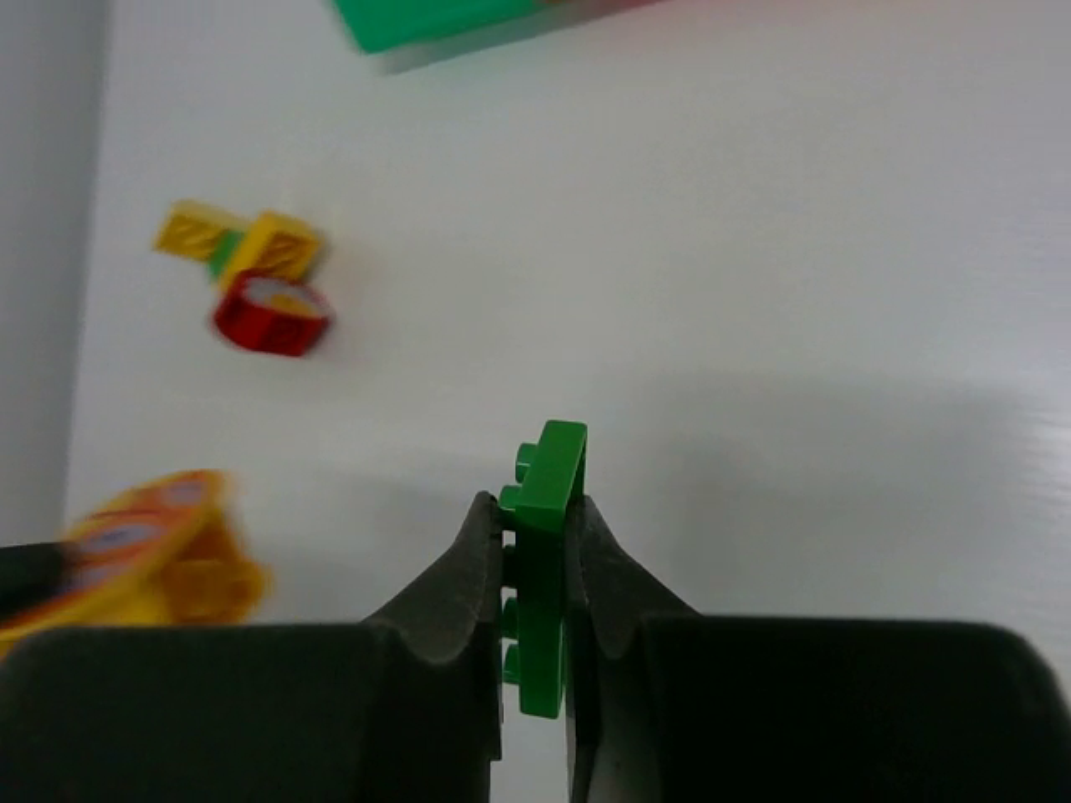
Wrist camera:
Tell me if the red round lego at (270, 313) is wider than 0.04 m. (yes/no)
Yes
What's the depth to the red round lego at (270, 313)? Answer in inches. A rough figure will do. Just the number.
15
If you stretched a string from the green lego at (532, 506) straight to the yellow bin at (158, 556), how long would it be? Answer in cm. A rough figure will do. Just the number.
8
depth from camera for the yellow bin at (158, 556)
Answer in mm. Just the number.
137
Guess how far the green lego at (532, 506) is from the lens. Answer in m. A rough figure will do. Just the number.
0.13
